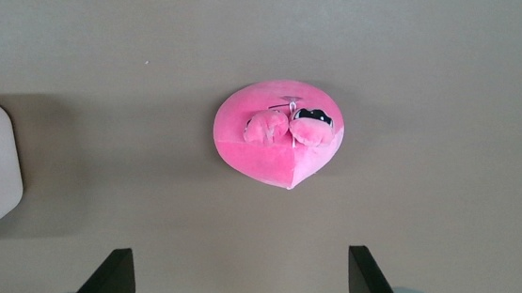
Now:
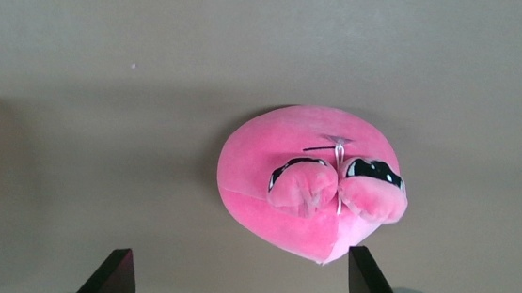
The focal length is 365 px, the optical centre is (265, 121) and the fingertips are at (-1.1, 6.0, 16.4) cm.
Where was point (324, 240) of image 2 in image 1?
[287, 167]
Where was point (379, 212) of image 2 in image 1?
[314, 139]
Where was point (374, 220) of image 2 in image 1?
[313, 145]
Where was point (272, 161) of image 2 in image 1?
[247, 116]
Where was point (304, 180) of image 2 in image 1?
[264, 121]
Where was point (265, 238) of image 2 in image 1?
[249, 173]
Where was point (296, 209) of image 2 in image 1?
[261, 141]
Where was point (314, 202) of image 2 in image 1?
[270, 133]
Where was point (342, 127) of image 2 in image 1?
[297, 91]
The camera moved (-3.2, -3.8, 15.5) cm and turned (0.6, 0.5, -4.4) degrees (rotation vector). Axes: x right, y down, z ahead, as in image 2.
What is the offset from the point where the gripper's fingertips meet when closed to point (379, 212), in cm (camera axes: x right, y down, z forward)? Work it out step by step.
Same point in image 1: (314, 139)
Lens distortion: small
Corrected for the turn = (314, 139) rotated by (-0.6, -0.5, 4.4) degrees = (309, 146)
Shift in x = 309 − 379 = -70 px
Pixels from centre = 309 − 265 = 44 px
Depth = (focal length × move right − pixels from centre × move ahead) ÷ shift = (365 × (-3.2) − 44 × 15.5) ÷ (-70) = (-1168 − 682) ÷ (-70) = -1850 ÷ (-70) = 26.4 cm
Right of the camera = (x − centre x) × depth ÷ focal length = (379 − 265) × 26.4 ÷ 365 = 8.2 cm
Down from the camera = (y − centre y) × depth ÷ focal length = (212 − 121) × 26.4 ÷ 365 = 6.6 cm
From the fingertips = (right, down, depth) − fingertips = (8.2, 6.6, 26.4) − (-1.1, 6.0, 16.4) = (9.3, 0.6, 10.0) cm
Between the fingers? no
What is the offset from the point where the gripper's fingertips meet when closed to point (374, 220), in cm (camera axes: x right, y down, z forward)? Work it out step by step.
Same point in image 1: (313, 145)
Lens distortion: small
Corrected for the turn = (313, 145) rotated by (-0.6, -0.5, 4.4) degrees = (308, 152)
Shift in y = 152 − 220 = -68 px
Pixels from centre = 152 − 121 = 31 px
Depth = (focal length × move down − pixels from centre × move ahead) ÷ shift = (365 × (-3.8) − 31 × 15.5) ÷ (-68) = (-1387 − 480.5) ÷ (-68) = -1867.5 ÷ (-68) = 27.5 cm
Right of the camera = (x − centre x) × depth ÷ focal length = (374 − 265) × 27.5 ÷ 365 = 8.2 cm
Down from the camera = (y − centre y) × depth ÷ focal length = (220 − 121) × 27.5 ÷ 365 = 7.5 cm
From the fingertips = (right, down, depth) − fingertips = (8.2, 7.5, 27.5) − (-1.1, 6.0, 16.4) = (9.3, 1.5, 11.1) cm
Between the fingers? no
